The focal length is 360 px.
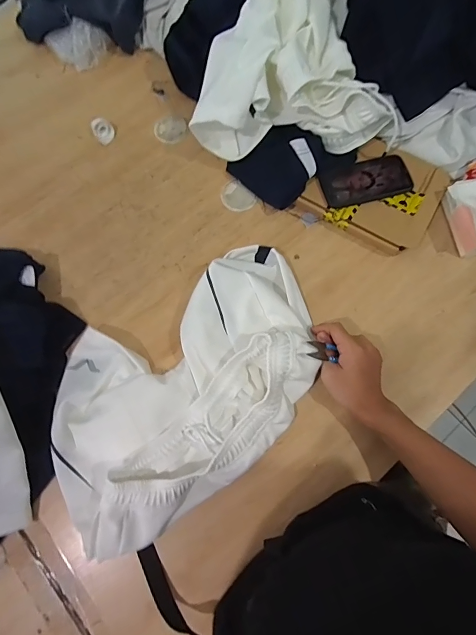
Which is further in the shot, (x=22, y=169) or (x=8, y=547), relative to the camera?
(x=22, y=169)

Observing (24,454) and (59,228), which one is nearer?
(24,454)

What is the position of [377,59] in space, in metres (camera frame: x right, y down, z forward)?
(0.221, -0.407, 0.574)

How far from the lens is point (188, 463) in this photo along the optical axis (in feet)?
1.769

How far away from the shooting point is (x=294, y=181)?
0.632 metres

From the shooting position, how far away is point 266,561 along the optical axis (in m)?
0.450

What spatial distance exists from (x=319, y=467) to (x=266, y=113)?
0.576 m

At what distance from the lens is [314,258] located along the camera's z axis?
0.643 metres

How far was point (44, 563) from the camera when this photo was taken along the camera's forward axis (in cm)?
51.7

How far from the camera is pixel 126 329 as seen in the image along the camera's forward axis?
0.604 meters

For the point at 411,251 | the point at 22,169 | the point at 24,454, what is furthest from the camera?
the point at 22,169

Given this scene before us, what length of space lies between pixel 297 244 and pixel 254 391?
27.6cm

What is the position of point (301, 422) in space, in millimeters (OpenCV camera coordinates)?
(97, 162, 562)

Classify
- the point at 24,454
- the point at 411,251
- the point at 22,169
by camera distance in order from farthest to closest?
1. the point at 22,169
2. the point at 411,251
3. the point at 24,454

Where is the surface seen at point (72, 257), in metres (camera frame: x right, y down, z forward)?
(-0.293, -0.106, 0.646)

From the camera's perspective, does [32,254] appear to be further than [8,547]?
Yes

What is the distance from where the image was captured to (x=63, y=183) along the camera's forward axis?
0.689 meters

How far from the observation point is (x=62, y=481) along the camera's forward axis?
1.706ft

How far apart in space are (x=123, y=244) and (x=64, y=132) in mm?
285

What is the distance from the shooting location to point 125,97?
747 mm

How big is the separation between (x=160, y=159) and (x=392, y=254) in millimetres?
464

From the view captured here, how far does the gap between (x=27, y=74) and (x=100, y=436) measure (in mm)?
764

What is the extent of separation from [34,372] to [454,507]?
0.584 m
